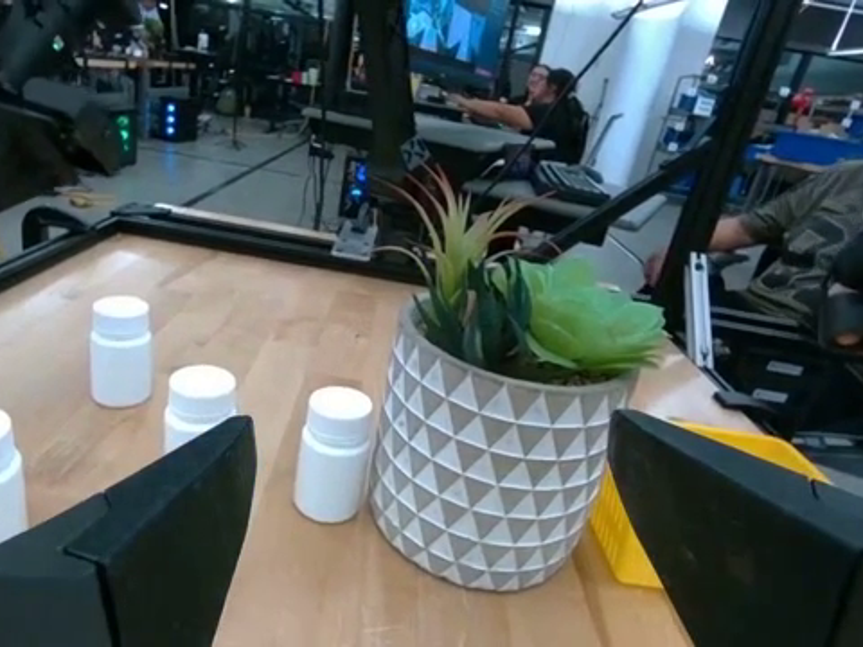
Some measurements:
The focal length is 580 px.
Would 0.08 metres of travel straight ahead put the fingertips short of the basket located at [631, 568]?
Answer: yes
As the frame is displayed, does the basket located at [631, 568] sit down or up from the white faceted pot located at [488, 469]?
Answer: down
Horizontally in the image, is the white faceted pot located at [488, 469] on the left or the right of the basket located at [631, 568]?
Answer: left
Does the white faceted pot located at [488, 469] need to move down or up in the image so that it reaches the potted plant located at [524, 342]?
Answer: up
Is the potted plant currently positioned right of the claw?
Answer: yes
